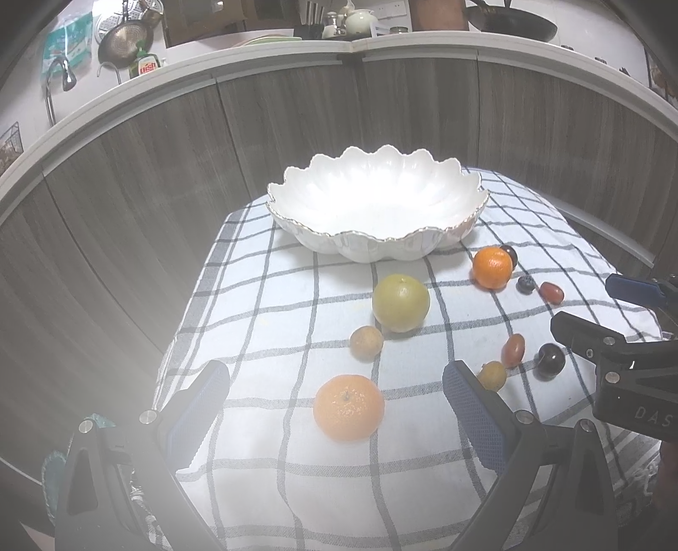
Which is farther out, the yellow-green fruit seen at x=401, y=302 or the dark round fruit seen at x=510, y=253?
The dark round fruit.

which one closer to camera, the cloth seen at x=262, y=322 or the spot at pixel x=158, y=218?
The cloth seen at x=262, y=322.

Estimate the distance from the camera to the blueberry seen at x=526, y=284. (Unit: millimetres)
213 mm.

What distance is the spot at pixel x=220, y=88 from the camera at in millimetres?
385 mm.

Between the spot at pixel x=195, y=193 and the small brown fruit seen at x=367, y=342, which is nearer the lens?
The small brown fruit seen at x=367, y=342.

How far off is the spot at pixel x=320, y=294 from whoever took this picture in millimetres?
262 mm.

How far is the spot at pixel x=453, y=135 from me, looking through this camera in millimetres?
545 mm.

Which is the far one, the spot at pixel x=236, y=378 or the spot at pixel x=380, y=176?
The spot at pixel x=380, y=176.

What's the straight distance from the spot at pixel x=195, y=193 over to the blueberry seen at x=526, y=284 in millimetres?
587 mm.

